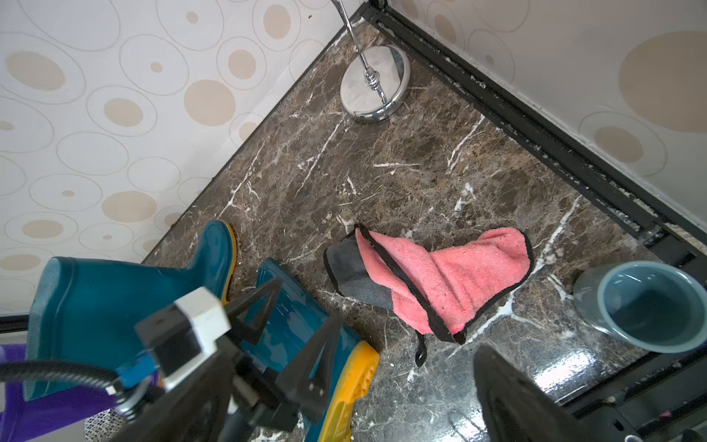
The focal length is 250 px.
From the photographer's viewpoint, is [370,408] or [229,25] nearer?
[370,408]

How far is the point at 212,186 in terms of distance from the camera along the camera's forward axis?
0.658 m

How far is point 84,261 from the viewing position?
0.356m

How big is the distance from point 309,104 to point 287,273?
353 mm

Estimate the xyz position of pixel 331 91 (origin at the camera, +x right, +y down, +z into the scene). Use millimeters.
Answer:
(-44, -262, 544)

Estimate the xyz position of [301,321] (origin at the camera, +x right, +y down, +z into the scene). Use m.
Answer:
(-0.088, 0.166, 0.432)

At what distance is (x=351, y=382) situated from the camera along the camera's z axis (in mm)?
345

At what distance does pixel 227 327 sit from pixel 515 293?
348mm

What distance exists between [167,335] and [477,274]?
0.334 metres

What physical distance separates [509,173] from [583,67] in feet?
0.446

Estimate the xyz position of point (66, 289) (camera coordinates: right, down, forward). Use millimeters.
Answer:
(-386, 88, 334)

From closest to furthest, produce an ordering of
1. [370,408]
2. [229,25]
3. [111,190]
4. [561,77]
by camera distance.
[561,77]
[370,408]
[229,25]
[111,190]

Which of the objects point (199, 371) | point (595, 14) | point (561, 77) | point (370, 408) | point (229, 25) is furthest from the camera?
point (229, 25)

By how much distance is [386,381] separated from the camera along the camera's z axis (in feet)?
1.255

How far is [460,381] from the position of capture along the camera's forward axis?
0.341 metres

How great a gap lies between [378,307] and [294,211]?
251 mm

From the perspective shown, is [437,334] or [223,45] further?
[223,45]

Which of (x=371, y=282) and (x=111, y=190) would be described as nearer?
(x=371, y=282)

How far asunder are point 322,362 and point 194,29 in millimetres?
573

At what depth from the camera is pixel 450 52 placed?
1.608 ft

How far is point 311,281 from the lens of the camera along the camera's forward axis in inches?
18.67

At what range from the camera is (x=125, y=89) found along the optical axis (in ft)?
1.527

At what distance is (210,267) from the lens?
53.1cm
